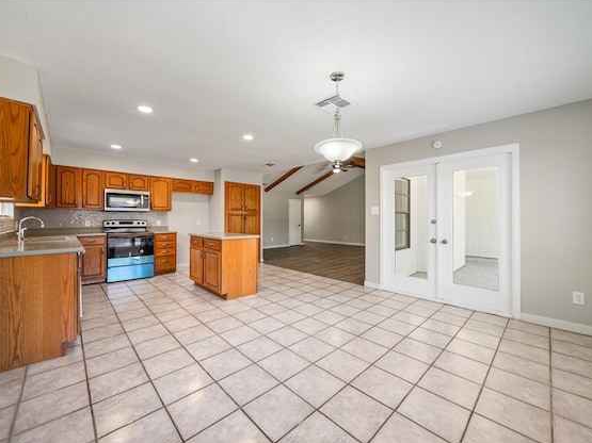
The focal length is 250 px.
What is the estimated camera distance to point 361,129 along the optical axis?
3.46 metres

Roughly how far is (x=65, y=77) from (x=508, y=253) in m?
4.97

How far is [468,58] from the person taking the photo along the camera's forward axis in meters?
1.91

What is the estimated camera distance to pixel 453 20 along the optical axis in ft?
5.13

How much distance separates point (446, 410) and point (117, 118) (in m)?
4.32

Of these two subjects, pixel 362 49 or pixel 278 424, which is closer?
pixel 278 424

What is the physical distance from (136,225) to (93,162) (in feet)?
4.51

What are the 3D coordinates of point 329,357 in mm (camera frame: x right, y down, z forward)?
(284, 1170, 2171)

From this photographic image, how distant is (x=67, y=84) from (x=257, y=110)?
69.6 inches

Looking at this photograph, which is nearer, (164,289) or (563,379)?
(563,379)

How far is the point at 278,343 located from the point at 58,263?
2.07 metres

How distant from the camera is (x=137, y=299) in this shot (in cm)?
366

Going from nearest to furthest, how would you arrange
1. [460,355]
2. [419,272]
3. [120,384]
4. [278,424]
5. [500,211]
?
1. [278,424]
2. [120,384]
3. [460,355]
4. [500,211]
5. [419,272]

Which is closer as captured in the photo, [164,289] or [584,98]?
[584,98]

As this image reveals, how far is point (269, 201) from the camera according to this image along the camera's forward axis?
10.2 meters

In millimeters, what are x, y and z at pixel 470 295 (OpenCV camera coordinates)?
(2330, 987, 3343)

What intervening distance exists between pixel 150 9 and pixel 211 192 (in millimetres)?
5106

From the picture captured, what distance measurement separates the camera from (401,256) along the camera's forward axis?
414 centimetres

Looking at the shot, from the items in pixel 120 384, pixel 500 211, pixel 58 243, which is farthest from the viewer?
pixel 500 211

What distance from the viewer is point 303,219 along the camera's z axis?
11919mm

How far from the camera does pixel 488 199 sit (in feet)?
10.6

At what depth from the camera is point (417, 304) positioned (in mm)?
3554

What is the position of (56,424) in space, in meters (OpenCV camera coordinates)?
(-1.38, 1.17, 1.47)
